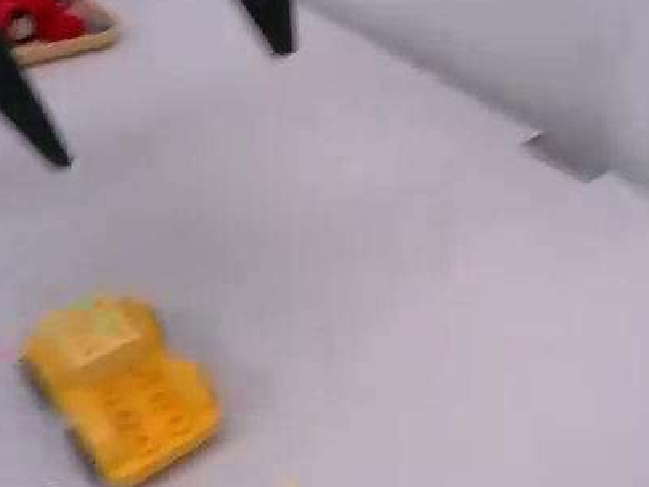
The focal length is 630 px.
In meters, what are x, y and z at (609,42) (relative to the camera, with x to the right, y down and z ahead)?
(0.216, -0.152, 0.471)

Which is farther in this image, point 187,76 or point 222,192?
point 187,76

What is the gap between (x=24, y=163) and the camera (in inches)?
18.00

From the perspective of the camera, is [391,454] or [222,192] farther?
[222,192]

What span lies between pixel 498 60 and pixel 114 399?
16.81 inches

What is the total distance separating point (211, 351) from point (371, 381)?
0.288 ft

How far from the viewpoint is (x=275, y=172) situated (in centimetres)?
47.5

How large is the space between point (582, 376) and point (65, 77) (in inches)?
18.47

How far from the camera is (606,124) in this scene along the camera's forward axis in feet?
1.62

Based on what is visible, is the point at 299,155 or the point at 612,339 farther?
the point at 299,155

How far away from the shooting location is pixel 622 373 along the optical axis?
1.149ft

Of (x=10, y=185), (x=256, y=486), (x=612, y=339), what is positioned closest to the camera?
(x=256, y=486)

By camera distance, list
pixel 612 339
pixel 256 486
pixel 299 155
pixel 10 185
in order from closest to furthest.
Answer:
pixel 256 486 < pixel 612 339 < pixel 10 185 < pixel 299 155

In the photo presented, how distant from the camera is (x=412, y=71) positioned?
62.3cm

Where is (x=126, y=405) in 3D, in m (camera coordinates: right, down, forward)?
(-0.088, 0.073, 0.285)

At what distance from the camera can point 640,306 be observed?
1.302ft

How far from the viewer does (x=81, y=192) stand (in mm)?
438

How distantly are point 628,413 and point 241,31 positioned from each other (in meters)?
0.52

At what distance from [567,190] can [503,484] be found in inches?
11.14

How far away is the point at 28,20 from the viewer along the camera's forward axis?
0.57m

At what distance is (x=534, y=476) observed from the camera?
0.29 m

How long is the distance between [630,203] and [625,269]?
0.09 meters

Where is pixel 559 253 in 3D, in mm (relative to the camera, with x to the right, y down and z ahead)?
(165, 7, 432)
